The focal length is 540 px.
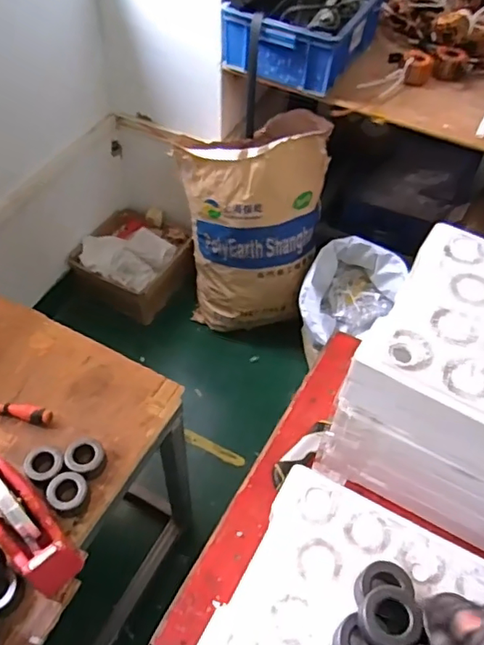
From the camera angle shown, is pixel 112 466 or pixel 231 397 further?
pixel 231 397

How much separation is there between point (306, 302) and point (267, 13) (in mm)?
718

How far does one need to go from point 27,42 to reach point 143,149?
27.39 inches

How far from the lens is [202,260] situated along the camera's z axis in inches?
65.46

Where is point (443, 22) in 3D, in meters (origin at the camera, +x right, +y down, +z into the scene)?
(0.488, -0.727, 1.365)

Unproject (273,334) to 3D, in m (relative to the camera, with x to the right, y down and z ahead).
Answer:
(0.107, 0.043, 1.837)

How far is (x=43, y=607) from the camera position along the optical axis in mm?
735

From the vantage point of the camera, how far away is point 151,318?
180.0 centimetres

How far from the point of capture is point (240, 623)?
605 mm

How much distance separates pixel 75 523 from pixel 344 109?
3.622ft

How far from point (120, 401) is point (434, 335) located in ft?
1.788

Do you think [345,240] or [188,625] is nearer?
[188,625]

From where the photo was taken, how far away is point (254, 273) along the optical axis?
161.3cm

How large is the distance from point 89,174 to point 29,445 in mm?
1057

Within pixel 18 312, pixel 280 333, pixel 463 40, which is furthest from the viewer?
pixel 280 333

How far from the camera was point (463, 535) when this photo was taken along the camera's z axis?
758mm

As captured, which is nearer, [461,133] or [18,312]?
[18,312]

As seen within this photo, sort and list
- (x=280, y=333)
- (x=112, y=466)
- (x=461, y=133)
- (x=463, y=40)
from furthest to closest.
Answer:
(x=280, y=333)
(x=463, y=40)
(x=461, y=133)
(x=112, y=466)

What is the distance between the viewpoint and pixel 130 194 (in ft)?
6.904

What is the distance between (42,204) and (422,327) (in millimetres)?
1256

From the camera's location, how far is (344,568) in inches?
25.62

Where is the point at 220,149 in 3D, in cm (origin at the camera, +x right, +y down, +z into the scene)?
(-5.6, -43.6, 138.9)

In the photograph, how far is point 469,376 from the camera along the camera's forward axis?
0.613 metres
